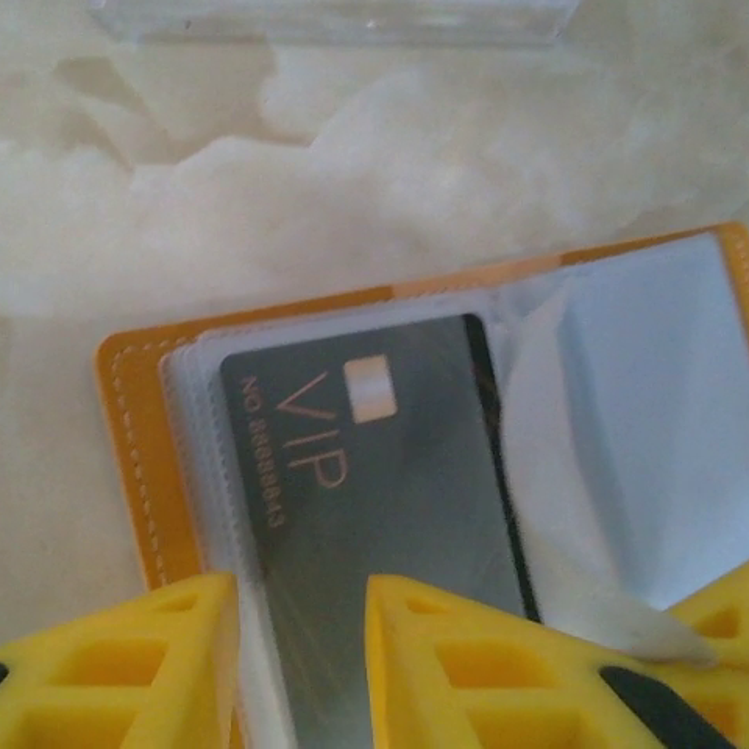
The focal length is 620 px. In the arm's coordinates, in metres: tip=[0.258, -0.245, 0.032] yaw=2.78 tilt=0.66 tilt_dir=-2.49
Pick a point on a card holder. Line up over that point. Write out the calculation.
Card holder: pixel (139, 453)
Going straight down, the gripper lands at: (279, 588)
Error right in the picture: about -0.022 m
Error up in the picture: about 0.022 m
Picture right, in the arm's axes = (cos(yaw), sin(yaw)) = (cos(2.78), sin(2.78)) = (-0.935, 0.354)
Picture up, in the arm's axes = (-sin(yaw), cos(yaw)) = (-0.354, -0.935)
Move = error right * picture right + error up * picture up = -0.022 * (-0.935, 0.354) + 0.022 * (-0.354, -0.935) = (0.013, -0.028) m
Target = tip + move = (0.258, -0.245) + (0.013, -0.028) = (0.271, -0.273) m
Length of the move = sqrt(0.013^2 + (-0.028)^2) = 0.031 m
Already lined up (within 0.02 m)? 0.031 >= 0.02, so no
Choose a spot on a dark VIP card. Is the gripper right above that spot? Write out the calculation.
Dark VIP card: pixel (386, 515)
Going straight down, the gripper lands at: (279, 588)
Error right in the picture: about 0.018 m
Error up in the picture: about 0.011 m
Picture right, in the arm's axes = (cos(yaw), sin(yaw)) = (cos(2.78), sin(2.78)) = (-0.935, 0.354)
Picture up, in the arm's axes = (-sin(yaw), cos(yaw)) = (-0.354, -0.935)
Move = error right * picture right + error up * picture up = 0.018 * (-0.935, 0.354) + 0.011 * (-0.354, -0.935) = (-0.021, -0.004) m
Target = tip + move = (0.258, -0.245) + (-0.021, -0.004) = (0.237, -0.249) m
Length of the move = sqrt((-0.021)^2 + (-0.004)^2) = 0.021 m
Lined up (within 0.02 m)? 0.021 >= 0.02, so no
